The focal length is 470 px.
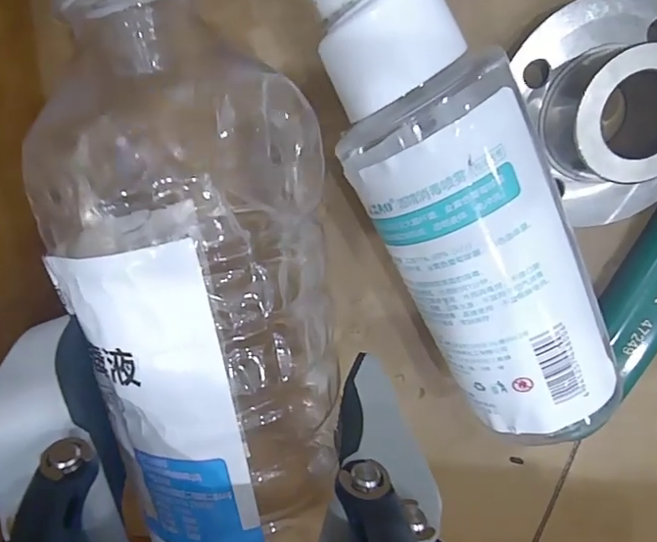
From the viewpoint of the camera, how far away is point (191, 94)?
9.2 centimetres

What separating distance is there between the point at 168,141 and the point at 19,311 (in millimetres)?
73

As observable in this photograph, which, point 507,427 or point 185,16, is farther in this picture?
point 507,427

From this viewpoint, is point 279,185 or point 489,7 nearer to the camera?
point 279,185

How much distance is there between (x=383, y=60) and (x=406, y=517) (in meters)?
0.091

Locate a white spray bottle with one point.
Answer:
[476,233]

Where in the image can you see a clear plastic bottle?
[182, 215]

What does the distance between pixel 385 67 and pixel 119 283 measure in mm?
70

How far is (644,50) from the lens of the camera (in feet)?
0.412

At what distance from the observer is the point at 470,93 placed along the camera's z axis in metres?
0.106

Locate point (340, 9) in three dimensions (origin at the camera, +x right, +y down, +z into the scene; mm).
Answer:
(2, -54, 109)

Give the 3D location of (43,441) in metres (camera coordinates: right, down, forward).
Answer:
(-0.059, 0.034, 0.084)

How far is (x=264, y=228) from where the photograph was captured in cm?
9.6

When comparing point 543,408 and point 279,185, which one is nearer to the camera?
point 279,185

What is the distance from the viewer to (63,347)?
0.097 metres

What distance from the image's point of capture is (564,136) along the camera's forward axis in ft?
0.430

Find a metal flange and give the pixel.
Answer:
(621, 106)

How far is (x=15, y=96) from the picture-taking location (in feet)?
0.416

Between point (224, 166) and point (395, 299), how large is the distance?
8.0 centimetres

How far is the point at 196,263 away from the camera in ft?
0.289
